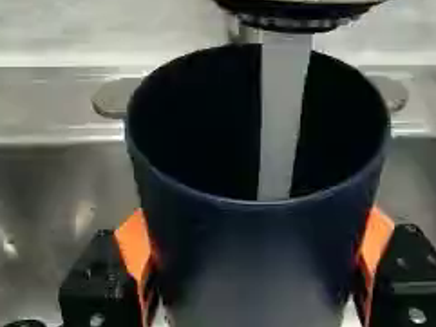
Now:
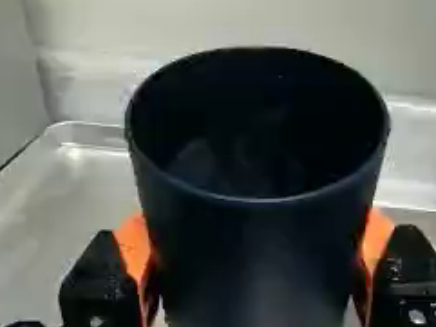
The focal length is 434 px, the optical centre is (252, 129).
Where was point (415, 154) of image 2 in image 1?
[161, 17]
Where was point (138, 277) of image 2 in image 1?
on the gripper
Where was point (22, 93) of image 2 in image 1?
out of view
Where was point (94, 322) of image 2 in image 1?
on the gripper
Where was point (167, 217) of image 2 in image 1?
on the gripper
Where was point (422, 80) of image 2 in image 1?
out of view
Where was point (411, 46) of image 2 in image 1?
out of view
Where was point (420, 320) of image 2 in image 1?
on the gripper
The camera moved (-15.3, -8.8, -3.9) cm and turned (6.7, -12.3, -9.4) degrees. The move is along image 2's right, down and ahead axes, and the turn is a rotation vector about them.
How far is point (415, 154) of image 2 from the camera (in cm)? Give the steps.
Same point in image 1: (161, 17)
Lens distortion: small
With the camera's turn undone = (161, 17) rotated by (-6.7, 12.3, 9.4) degrees = (271, 66)
Parallax in x = 271 - 415 = -144 px
Pixels from centre = 271 - 252 = 19 px
Depth = (focal length * move right - pixels from centre * move ahead) / parallax = (434 * (-15.3) - 19 * (-3.9)) / (-144) = (-6640.2 - (-74.1)) / (-144) = -6566.1 / (-144) = 45.6 cm
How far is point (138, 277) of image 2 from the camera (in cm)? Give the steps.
Same point in image 1: it moves with the camera, so can't triangulate
Depth by eye ~ 13.1 cm
